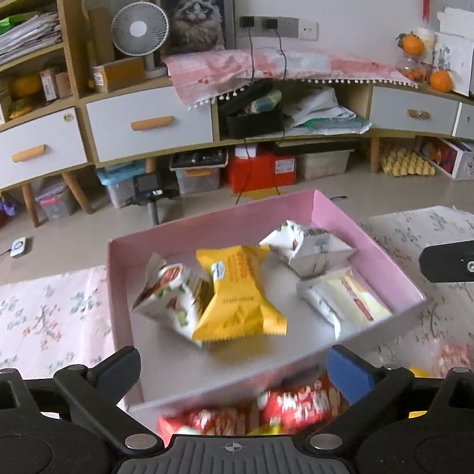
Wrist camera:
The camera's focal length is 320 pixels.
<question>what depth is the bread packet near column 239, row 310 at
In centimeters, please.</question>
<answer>That's 24.2 cm.</answer>
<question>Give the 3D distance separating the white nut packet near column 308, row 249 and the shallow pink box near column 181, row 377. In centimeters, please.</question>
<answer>Roughly 16.0 cm.</answer>
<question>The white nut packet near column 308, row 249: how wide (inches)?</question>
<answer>Best guess: 2.6 in.</answer>
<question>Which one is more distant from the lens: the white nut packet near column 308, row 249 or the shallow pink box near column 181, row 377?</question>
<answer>The white nut packet.</answer>
